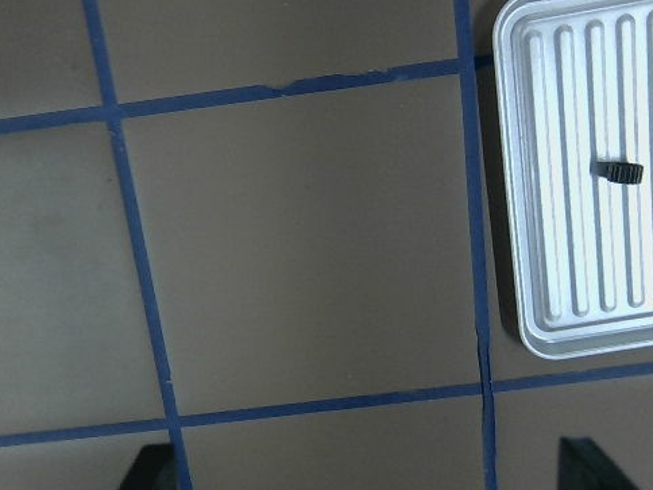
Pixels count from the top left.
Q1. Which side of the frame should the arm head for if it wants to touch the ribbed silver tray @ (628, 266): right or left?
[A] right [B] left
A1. [A] right

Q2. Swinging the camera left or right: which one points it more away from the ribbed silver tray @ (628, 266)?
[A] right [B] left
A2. [B] left

